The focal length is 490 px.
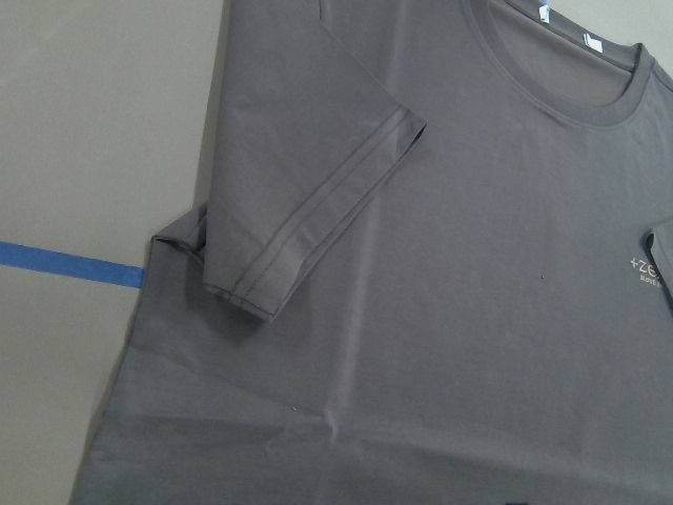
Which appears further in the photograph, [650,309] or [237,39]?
[650,309]

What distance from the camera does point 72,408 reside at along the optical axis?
0.21 m

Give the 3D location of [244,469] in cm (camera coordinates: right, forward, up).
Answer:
(-4.3, 23.0, -10.1)

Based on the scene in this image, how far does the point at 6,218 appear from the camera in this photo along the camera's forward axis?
8.60 inches

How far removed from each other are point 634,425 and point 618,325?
0.221 ft

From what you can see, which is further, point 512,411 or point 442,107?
point 442,107

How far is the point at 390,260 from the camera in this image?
0.945ft

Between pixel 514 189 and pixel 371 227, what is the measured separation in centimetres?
11.9

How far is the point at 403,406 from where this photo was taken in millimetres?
269

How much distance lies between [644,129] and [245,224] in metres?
0.36

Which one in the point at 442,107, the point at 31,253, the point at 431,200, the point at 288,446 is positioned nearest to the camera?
the point at 31,253

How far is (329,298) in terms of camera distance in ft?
0.88

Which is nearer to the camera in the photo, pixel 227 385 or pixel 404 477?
pixel 227 385

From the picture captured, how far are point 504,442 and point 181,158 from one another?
24.4cm

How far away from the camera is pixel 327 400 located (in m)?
0.25

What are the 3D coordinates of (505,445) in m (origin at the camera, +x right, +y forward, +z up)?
(0.099, 0.288, -0.112)

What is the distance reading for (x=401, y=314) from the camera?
0.927 ft

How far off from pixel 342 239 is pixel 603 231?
8.36 inches

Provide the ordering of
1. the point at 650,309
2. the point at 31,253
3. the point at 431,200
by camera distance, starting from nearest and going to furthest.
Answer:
the point at 31,253 < the point at 431,200 < the point at 650,309

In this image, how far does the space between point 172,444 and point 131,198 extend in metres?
0.12

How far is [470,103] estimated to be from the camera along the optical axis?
0.34 metres

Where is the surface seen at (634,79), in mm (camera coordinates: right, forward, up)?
(260, 425, 154)

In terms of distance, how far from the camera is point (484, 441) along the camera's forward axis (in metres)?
0.28
